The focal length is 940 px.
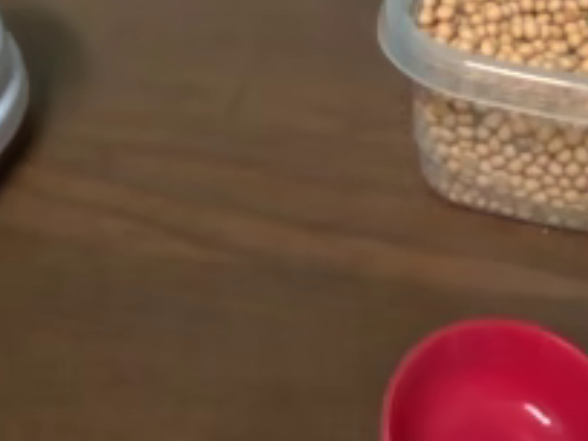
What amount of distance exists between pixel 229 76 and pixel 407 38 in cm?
13.1

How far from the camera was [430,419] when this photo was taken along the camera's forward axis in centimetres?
26.1

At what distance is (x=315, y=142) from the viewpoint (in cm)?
37.1

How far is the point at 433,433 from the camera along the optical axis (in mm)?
260

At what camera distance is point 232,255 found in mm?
325

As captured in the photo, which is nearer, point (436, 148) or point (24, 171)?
point (436, 148)

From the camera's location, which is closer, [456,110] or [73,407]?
[73,407]

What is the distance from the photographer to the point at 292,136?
37.4cm

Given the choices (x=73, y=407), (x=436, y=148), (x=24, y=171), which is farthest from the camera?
(x=24, y=171)

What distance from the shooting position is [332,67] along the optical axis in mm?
409

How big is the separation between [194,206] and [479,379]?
0.129 m

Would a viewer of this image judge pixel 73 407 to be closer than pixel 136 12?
Yes

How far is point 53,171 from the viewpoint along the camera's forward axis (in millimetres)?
360

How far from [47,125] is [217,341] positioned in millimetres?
135

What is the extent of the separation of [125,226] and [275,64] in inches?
4.49

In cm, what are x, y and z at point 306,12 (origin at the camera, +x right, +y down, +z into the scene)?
(0.7, -10.0, 44.6)

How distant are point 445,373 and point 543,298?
0.202 ft

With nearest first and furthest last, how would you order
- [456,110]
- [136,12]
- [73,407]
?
[73,407]
[456,110]
[136,12]

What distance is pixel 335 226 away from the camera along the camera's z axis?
335 mm

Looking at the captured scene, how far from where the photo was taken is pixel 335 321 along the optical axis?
0.994 feet

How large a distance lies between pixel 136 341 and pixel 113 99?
133 mm

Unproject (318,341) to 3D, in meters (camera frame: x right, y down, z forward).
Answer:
(0.009, 0.037, 0.297)

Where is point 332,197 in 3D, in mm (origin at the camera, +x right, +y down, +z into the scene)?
(15, -9, 347)
